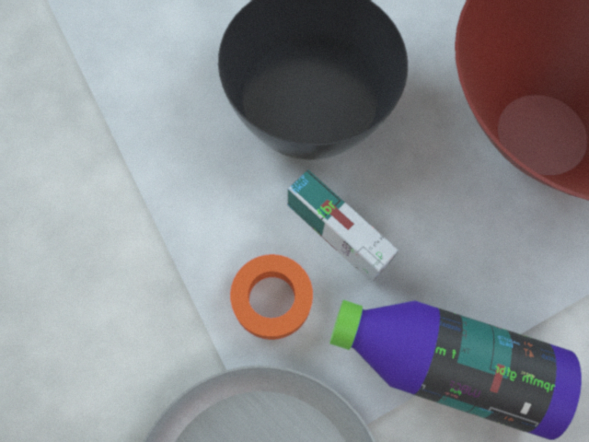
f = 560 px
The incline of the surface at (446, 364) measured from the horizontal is 17 degrees.
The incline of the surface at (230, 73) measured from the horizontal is 75 degrees.
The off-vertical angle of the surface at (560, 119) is 90 degrees.
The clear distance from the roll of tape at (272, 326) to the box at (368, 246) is 30 mm.
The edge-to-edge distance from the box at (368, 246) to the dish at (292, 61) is 12 mm.
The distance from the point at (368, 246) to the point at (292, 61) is 177 mm.
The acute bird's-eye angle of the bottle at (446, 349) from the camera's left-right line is 18 degrees.
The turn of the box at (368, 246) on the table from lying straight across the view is 44 degrees.
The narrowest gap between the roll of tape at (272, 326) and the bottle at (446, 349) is 19 mm.
